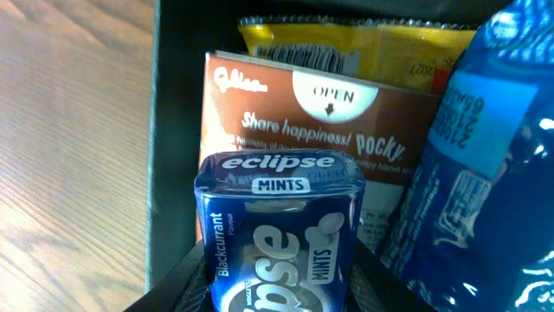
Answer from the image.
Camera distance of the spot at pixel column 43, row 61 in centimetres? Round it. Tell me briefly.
Somewhere near 21 centimeters.

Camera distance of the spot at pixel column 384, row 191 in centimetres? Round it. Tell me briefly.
Somewhere near 9 centimeters.

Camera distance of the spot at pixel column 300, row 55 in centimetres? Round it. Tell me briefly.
Somewhere near 11 centimeters.

